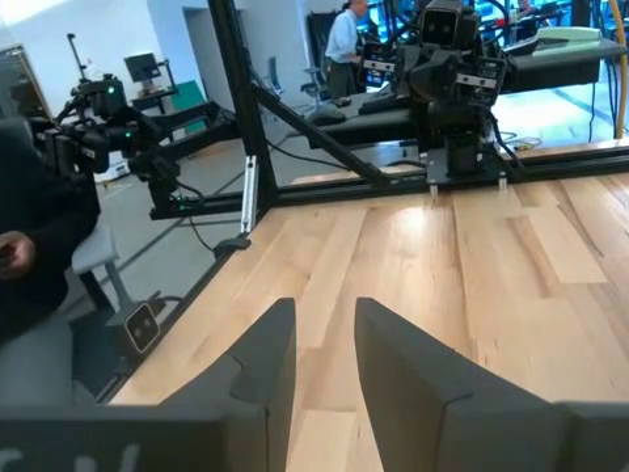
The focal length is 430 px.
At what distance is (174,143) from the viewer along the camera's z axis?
0.872 m

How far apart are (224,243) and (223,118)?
1.230 ft

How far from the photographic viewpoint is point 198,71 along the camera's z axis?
15.333 ft

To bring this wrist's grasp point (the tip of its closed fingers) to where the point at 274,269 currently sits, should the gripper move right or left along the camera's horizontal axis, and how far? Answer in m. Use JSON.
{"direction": "left", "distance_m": 0.061}

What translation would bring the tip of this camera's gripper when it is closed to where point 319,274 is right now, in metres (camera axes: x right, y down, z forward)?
(0.001, 0.031, 0.449)

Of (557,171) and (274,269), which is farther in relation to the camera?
(557,171)

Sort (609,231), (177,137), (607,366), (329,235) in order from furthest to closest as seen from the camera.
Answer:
(177,137) > (329,235) > (609,231) > (607,366)

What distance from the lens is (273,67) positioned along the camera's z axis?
15.032 feet

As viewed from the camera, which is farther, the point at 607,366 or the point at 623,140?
the point at 623,140

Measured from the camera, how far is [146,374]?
43.3cm

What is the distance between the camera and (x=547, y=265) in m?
0.482

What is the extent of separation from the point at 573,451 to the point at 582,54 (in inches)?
42.13

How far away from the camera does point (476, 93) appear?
54.4 cm

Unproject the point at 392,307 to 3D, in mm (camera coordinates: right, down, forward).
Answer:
(83, 77, 461)

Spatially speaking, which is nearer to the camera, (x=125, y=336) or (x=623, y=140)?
(x=125, y=336)

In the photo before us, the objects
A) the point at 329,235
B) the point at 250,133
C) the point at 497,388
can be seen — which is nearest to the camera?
the point at 497,388

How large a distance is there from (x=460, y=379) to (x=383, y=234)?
0.572 meters

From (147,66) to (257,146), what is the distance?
4.183 m

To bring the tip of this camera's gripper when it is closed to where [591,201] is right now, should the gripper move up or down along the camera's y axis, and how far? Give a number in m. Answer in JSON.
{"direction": "up", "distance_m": 0.067}

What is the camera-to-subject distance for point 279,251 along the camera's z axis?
0.648 metres

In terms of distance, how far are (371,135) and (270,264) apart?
64.2 cm

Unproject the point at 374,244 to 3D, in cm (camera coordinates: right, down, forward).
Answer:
(8.3, 1.2, 61.1)

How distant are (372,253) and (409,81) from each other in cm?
22.1

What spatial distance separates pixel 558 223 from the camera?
22.14 inches

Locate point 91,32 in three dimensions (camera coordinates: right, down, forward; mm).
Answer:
(-2282, -2082, 4210)

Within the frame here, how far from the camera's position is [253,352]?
0.242ft

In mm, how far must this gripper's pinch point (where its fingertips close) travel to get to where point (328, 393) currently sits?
279
